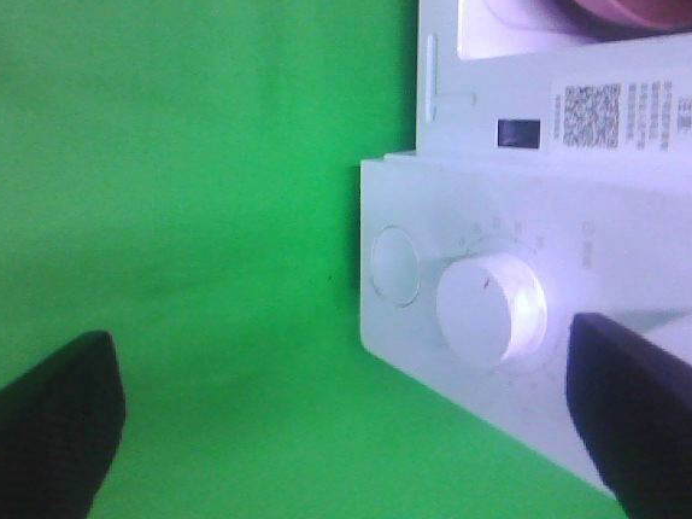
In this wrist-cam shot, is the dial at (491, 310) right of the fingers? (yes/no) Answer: Yes.
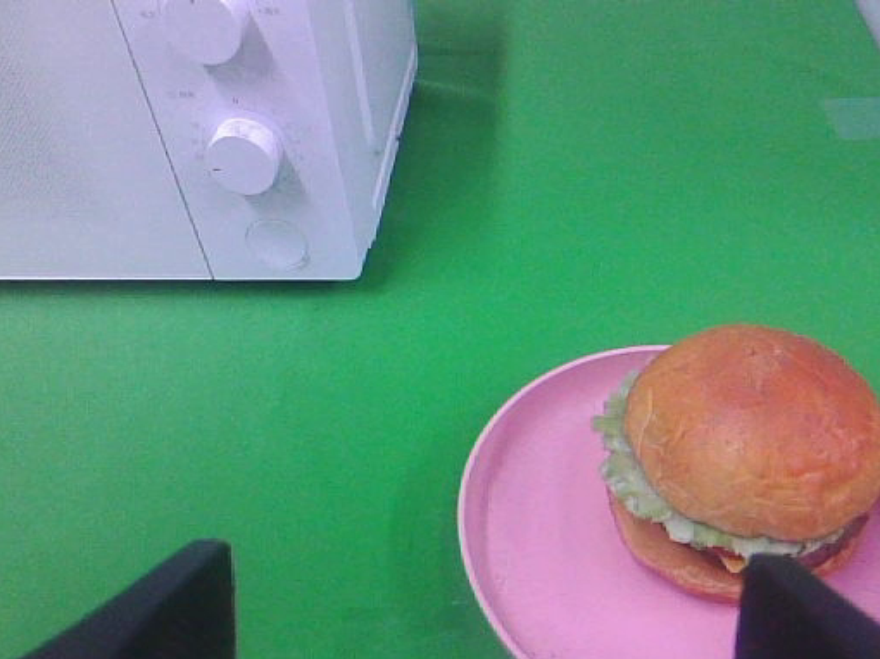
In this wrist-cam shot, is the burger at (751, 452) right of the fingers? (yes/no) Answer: Yes.
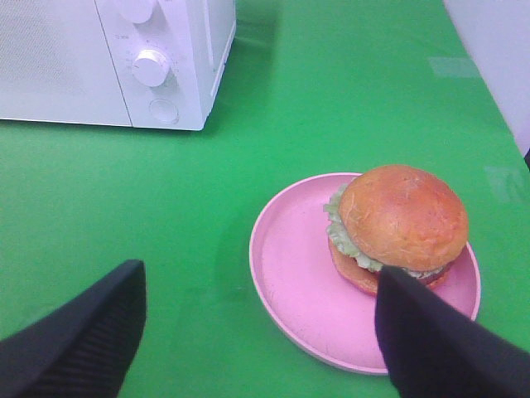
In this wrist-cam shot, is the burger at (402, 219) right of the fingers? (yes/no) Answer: Yes.
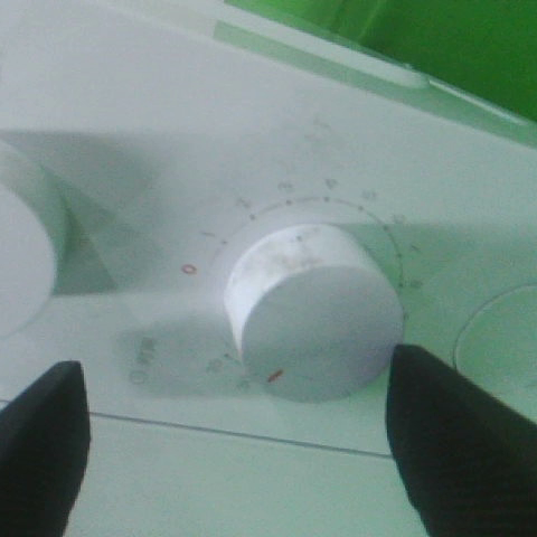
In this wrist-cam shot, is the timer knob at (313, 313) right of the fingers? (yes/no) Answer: Yes.
